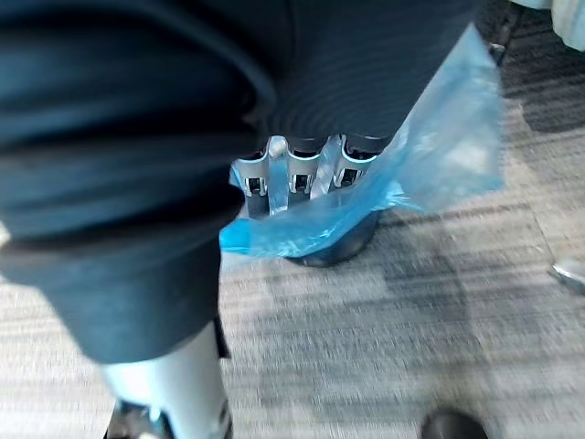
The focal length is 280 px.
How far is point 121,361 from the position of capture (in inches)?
3.13

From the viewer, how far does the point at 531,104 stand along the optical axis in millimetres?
363

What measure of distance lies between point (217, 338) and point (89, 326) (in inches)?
1.72

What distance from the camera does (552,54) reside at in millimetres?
380

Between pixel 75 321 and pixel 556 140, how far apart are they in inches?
19.45

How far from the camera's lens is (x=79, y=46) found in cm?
4.0

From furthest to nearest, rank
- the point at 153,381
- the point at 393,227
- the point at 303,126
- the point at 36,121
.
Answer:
the point at 393,227 > the point at 153,381 > the point at 303,126 > the point at 36,121

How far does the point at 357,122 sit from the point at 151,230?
50 mm

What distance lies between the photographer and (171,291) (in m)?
0.075

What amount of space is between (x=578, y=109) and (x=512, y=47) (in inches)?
5.20

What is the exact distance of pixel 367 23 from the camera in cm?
4.5

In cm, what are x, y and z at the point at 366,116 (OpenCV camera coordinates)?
(1.8, -2.6, 6.1)

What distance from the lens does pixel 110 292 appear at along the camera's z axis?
64mm

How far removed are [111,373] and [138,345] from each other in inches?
0.71

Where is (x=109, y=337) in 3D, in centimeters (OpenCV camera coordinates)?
(-4.7, 2.8, 7.3)

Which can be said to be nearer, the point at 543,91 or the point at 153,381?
the point at 153,381

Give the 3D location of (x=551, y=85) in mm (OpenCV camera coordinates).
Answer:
(364, -199, 365)

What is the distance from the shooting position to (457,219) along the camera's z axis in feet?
1.088

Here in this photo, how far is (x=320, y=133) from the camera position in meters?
0.066

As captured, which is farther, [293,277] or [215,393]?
[293,277]

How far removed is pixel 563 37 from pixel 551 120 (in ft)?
0.312

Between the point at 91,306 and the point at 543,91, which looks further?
the point at 543,91

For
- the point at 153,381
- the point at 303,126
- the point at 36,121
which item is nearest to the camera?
the point at 36,121
